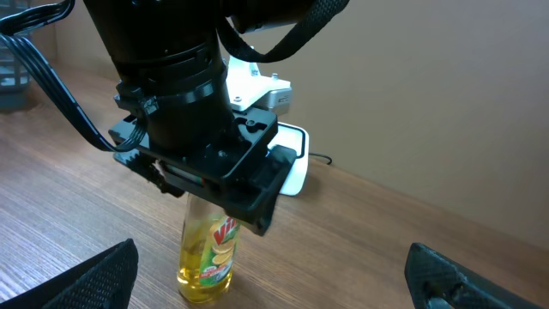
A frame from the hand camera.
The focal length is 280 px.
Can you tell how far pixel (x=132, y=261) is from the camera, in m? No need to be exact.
0.09 m
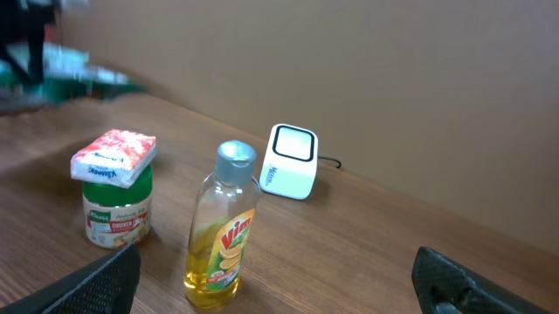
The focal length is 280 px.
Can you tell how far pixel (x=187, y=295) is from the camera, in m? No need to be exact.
0.27 m
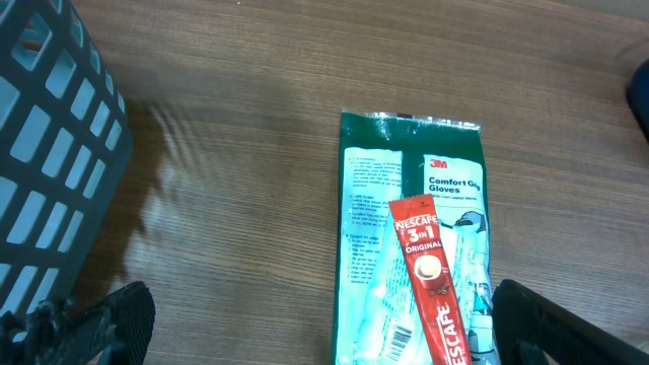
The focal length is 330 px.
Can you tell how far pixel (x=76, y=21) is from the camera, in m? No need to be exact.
0.18 m
